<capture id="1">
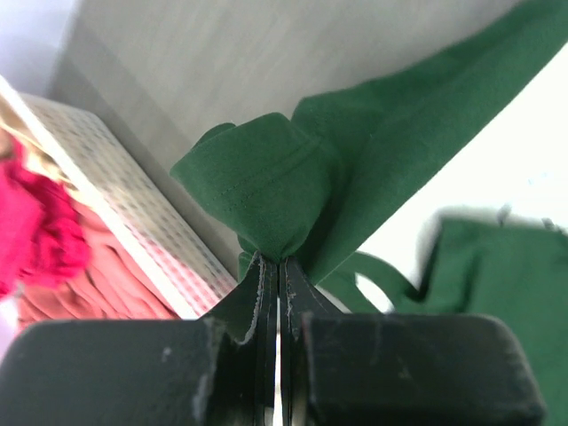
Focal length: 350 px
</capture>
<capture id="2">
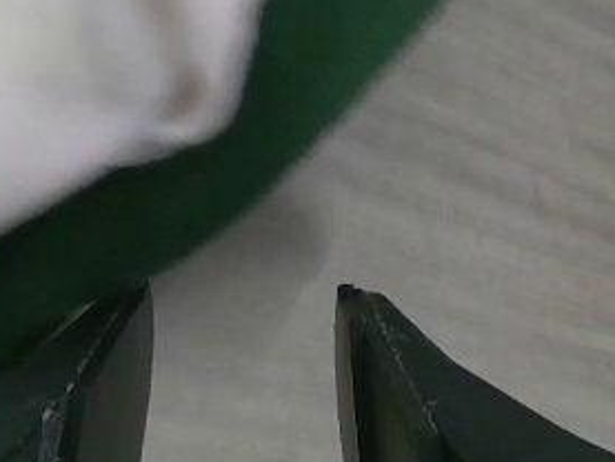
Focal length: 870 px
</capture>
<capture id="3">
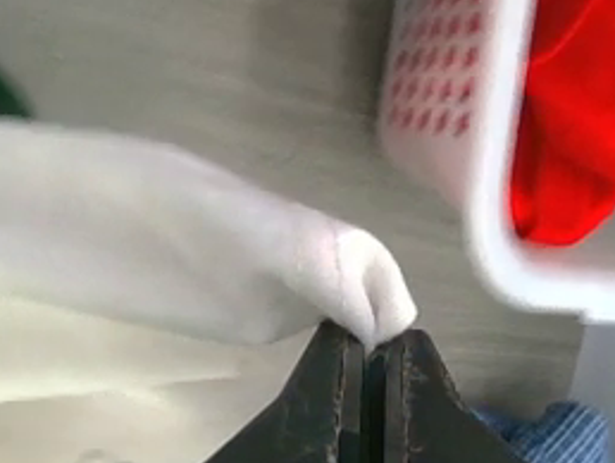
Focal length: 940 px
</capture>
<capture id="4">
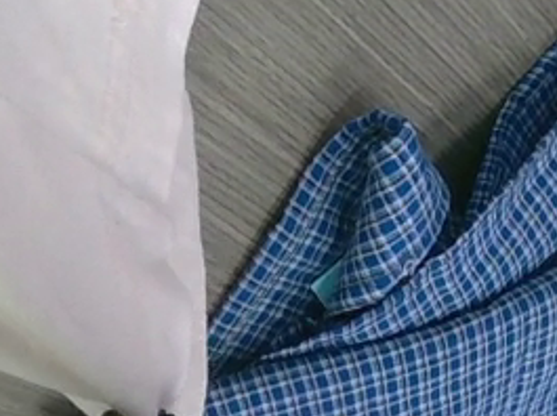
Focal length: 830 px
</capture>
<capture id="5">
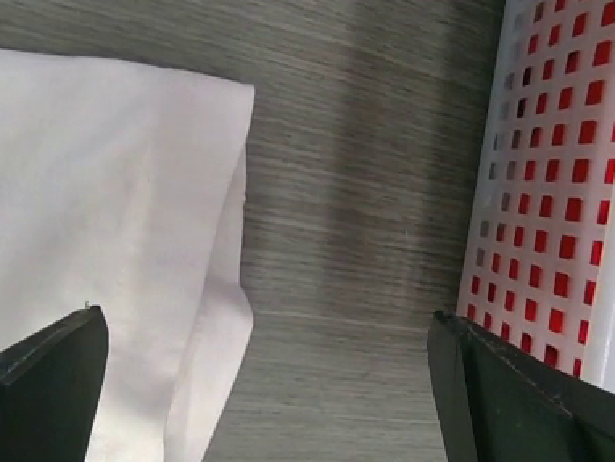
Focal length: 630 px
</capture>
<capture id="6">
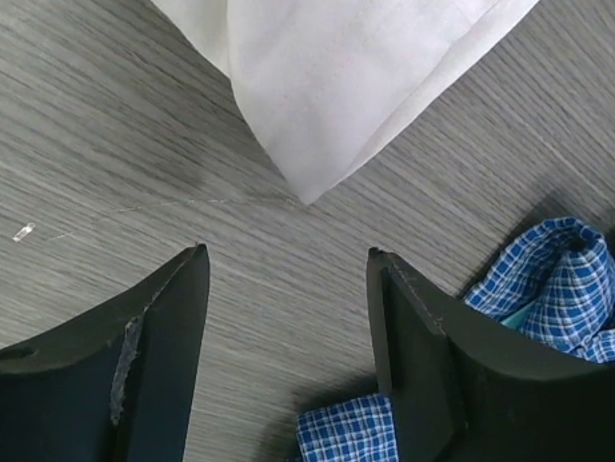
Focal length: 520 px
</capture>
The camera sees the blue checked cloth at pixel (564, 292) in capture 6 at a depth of 192 millimeters.
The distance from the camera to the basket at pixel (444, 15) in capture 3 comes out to 309 millimeters.
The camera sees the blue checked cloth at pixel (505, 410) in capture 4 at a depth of 292 millimeters.
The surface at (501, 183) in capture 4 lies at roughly 282 millimeters from the camera.
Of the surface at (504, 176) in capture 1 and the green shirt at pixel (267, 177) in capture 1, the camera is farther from the surface at (504, 176) in capture 1.
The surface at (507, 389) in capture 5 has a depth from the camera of 107 millimeters.
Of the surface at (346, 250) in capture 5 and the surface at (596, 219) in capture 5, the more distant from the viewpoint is the surface at (346, 250) in capture 5.
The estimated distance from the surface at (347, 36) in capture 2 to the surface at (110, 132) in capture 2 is 44 millimeters.
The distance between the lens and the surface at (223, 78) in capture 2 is 138 millimeters.
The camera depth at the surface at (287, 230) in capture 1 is 144 millimeters.
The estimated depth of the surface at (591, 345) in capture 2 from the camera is 203 millimeters.
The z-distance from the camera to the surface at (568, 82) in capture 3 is 302 millimeters.
